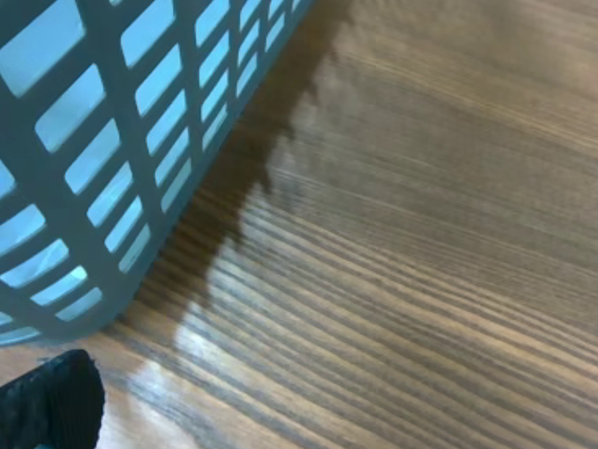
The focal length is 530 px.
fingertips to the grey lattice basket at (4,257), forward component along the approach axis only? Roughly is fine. 5 cm
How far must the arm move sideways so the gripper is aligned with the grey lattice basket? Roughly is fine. 10 cm left
